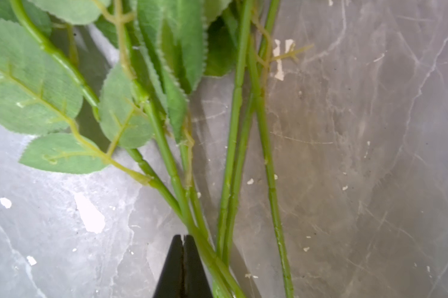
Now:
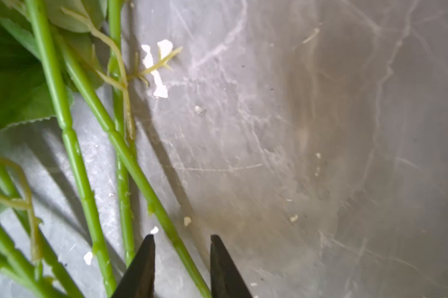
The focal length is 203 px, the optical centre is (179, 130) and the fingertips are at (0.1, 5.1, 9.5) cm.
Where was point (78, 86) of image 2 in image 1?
[247, 58]
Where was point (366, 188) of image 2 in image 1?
[393, 173]
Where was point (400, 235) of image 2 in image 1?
[407, 212]
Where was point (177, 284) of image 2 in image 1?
[256, 229]
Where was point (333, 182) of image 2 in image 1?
[374, 165]
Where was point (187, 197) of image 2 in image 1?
[279, 159]
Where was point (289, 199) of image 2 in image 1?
[345, 173]
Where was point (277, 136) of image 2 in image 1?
[346, 124]
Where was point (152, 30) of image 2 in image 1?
[284, 31]
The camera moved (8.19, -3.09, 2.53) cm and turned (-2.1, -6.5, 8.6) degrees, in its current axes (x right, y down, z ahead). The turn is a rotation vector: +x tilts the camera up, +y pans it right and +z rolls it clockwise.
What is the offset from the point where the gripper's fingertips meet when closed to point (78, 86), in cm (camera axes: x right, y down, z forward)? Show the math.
Same point in image 1: (247, 58)
Lens distortion: small
Without the rotation = (247, 58) rotated by (2.1, 6.5, -8.6) degrees = (262, 34)
Parallax in x = 262 - 78 = 184 px
Pixels from centre = 262 - 179 = 83 px
Depth = (focal length × move right - pixels from centre × move ahead) / parallax = (203 × 8.19 - 83 × 2.53) / 184 = (1662.57 - 209.99) / 184 = 1452.58 / 184 = 7.9 cm
Right of the camera = (x - centre x) × depth / focal length = (78 - 179) × 7.9 / 203 = -3.9 cm
Down from the camera = (y - centre y) × depth / focal length = (86 - 130) × 7.9 / 203 = -1.7 cm
Offset = (right, down, depth) - fingertips = (-3.9, -1.7, 7.9) - (0.1, 5.1, 9.5) = (-4.0, -6.8, -1.6) cm
Between the fingers? no
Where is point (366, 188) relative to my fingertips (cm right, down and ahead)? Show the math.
Same point in image 1: (393, 173)
Lens distortion: small
Without the rotation = (393, 173) rotated by (2.1, 6.5, -8.6) degrees = (452, 132)
Parallax in x = 452 - 366 = 86 px
Pixels from centre = 452 - 179 = 273 px
Depth = (focal length × move right - pixels from centre × move ahead) / parallax = (203 × 8.19 - 273 × 2.53) / 86 = (1662.57 - 690.69) / 86 = 971.88 / 86 = 11.3 cm
Right of the camera ≈ 10.4 cm
Down from the camera ≈ 3.0 cm
Offset = (right, down, depth) - fingertips = (10.4, 3.0, 11.3) - (0.1, 5.1, 9.5) = (10.3, -2.1, 1.8) cm
Between the fingers? no
